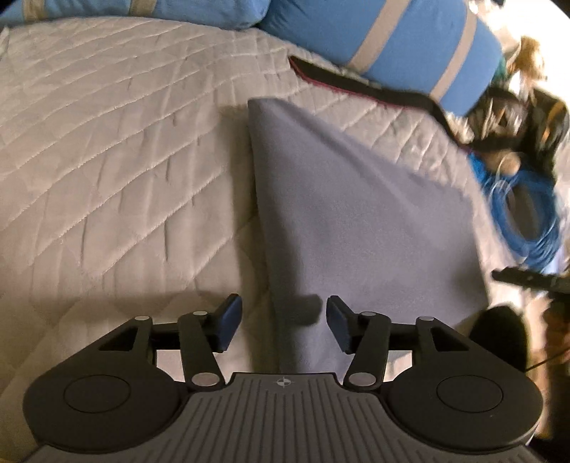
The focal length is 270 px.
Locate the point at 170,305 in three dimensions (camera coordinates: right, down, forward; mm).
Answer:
(-71, 41, 155)

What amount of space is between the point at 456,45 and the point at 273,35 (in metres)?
0.404

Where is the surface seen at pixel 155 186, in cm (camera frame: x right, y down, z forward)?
(-9.5, -4.0, 18.0)

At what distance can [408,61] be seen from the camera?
40.1 centimetres

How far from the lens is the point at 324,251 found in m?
0.173

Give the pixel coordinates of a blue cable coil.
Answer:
(527, 220)

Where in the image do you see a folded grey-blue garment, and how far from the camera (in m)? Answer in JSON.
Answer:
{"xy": [356, 213], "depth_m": 0.199}

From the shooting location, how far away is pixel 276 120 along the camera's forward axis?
206 mm

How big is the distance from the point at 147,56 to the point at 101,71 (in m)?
0.060

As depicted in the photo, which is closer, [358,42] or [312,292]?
[312,292]

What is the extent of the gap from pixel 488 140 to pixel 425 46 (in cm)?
32.7

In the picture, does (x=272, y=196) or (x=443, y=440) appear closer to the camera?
(x=443, y=440)

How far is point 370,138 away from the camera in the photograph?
0.363 m

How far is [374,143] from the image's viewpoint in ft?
1.186

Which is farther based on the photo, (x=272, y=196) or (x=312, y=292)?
(x=272, y=196)

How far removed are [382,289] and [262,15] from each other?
16.88 inches

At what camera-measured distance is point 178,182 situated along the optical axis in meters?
0.189

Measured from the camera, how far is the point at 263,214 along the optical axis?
7.26 inches

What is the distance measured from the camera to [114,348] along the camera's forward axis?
0.239 ft

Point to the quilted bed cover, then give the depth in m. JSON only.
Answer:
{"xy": [124, 160], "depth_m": 0.176}
